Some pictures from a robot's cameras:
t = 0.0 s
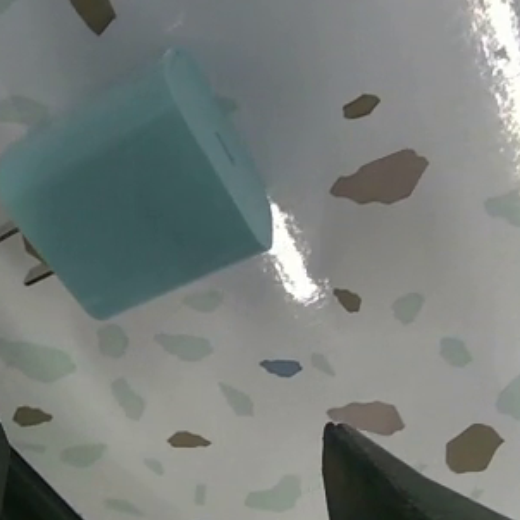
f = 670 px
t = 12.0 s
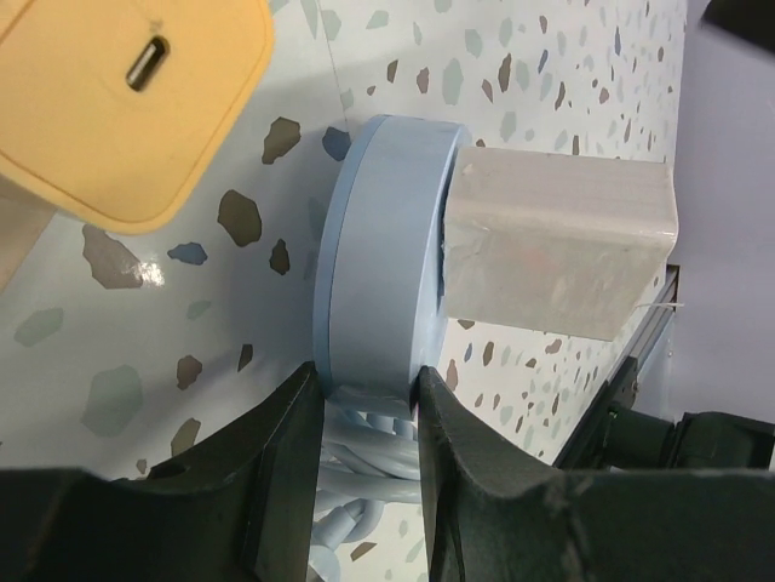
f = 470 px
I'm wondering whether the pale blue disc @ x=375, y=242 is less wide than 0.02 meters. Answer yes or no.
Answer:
No
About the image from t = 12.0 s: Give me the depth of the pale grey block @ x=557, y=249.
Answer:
0.119 meters or so.
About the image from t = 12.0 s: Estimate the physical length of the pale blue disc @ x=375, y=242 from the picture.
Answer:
Around 0.085 meters long.
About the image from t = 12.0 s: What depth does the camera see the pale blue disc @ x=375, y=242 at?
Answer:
Depth: 0.117 meters.
